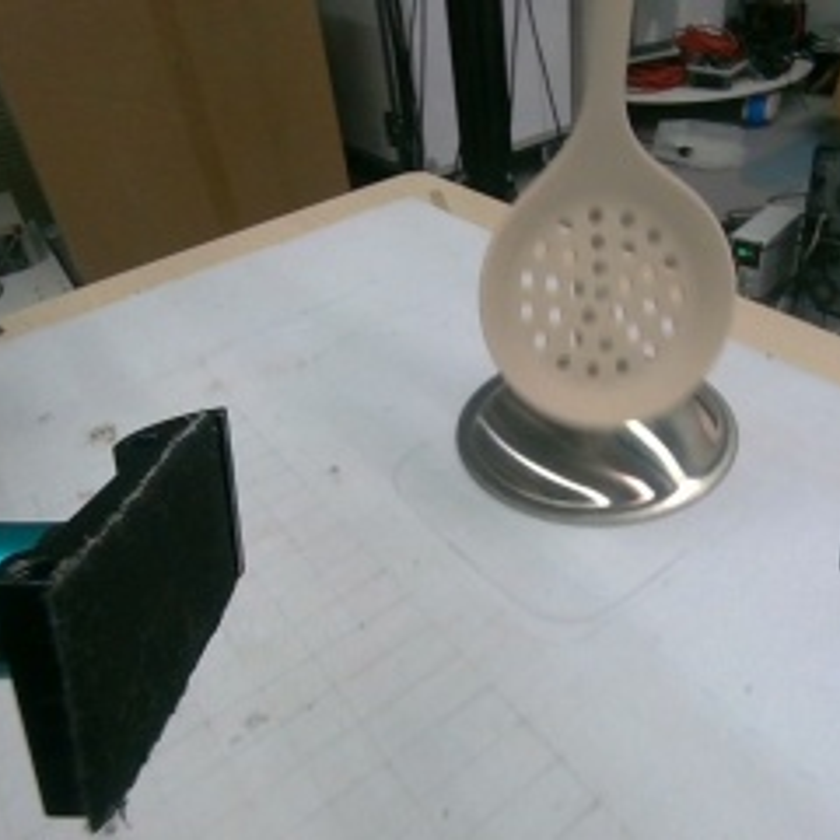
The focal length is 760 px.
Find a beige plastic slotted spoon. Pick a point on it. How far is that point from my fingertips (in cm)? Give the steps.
Where the fingertips would meet: at (521, 463), depth: about 11.2 cm
Beige plastic slotted spoon: at (600, 425), depth: about 37.2 cm
Ahead = object depth - fingertip depth = 37.2 - 11.2 = 26.0 cm
Right of the fingertips: about 5.9 cm
Down from the fingertips: about -0.3 cm
Distance = sqrt(ahead^2 + right^2 + down^2) = sqrt(26.0^2 + 5.9^2 + (-0.3)^2) = 26.7 cm
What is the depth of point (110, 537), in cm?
7.1
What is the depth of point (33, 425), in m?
0.47
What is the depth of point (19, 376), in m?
0.52
